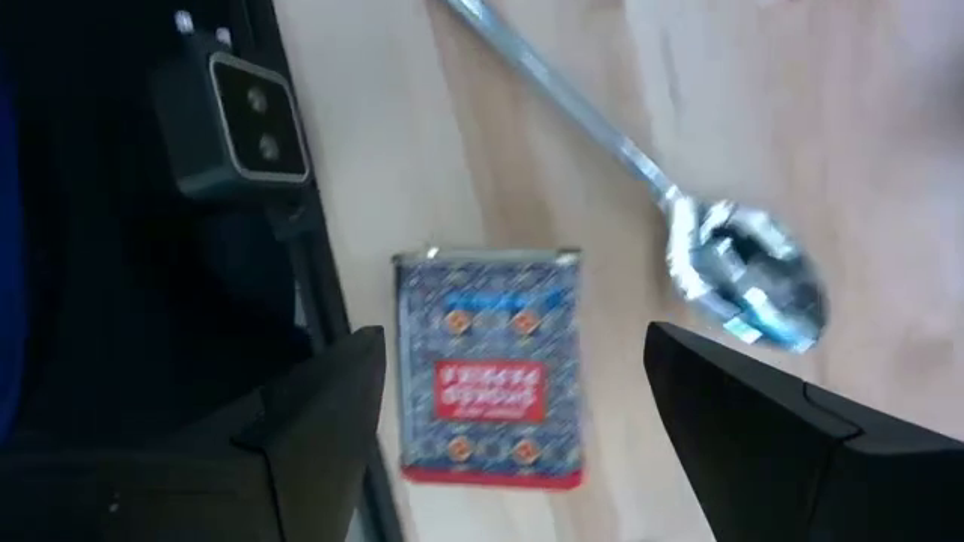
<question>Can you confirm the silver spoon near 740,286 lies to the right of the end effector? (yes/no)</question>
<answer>yes</answer>
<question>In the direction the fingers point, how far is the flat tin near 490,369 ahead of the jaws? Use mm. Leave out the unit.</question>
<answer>45</answer>
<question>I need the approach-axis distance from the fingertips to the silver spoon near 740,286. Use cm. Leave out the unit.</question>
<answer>6</answer>
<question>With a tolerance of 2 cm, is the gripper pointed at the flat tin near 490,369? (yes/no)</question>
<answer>no</answer>
